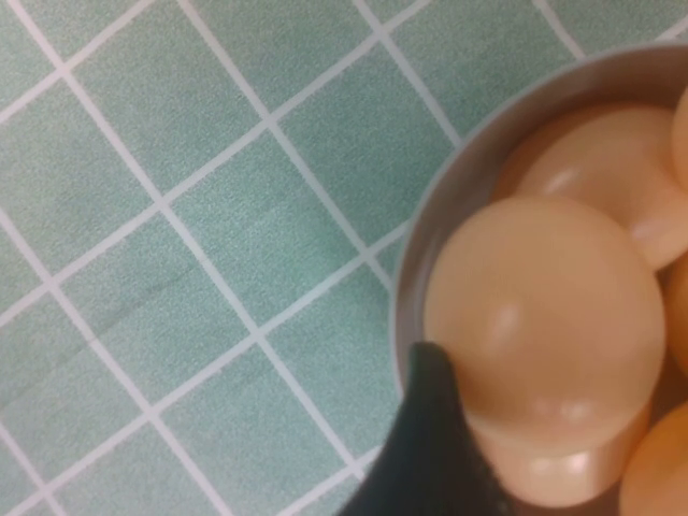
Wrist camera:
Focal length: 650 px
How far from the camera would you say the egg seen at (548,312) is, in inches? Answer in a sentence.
From where the picture was taken, the egg seen at (548,312) is about 4.4 inches away.
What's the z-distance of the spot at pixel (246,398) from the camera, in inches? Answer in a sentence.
The photo places the spot at pixel (246,398) at a depth of 7.5 inches.
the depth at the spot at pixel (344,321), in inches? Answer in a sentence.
Seen from the camera, the spot at pixel (344,321) lies at a depth of 7.4 inches.
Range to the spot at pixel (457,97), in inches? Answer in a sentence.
The camera is separated from the spot at pixel (457,97) by 7.2 inches.
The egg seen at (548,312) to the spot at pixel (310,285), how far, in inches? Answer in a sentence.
distance from the egg seen at (548,312) to the spot at pixel (310,285) is roughly 3.5 inches
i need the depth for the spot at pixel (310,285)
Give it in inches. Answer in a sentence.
From where the picture was taken, the spot at pixel (310,285) is about 7.4 inches away.
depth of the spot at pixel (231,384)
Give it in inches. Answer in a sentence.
The distance between the lens and the spot at pixel (231,384) is 7.5 inches.
